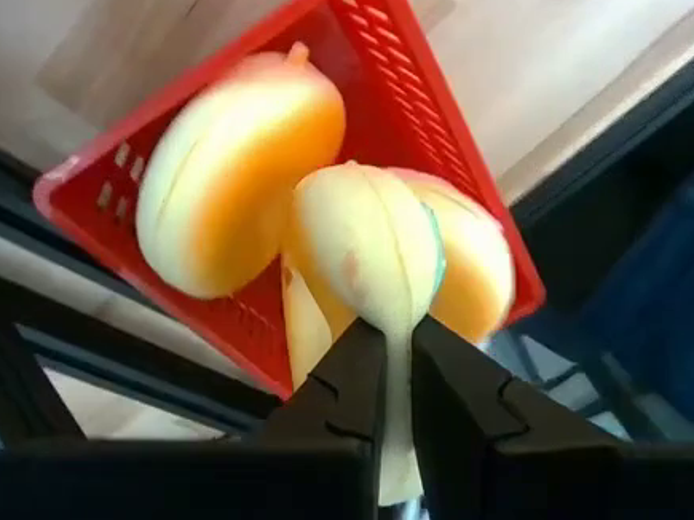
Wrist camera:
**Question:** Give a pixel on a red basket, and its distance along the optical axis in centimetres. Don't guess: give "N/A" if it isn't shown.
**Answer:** (383, 35), 15 centimeters

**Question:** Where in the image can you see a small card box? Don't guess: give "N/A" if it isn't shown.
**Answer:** N/A

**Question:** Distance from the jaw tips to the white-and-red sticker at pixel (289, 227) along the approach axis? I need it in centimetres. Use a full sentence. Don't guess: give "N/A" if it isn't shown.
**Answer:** N/A

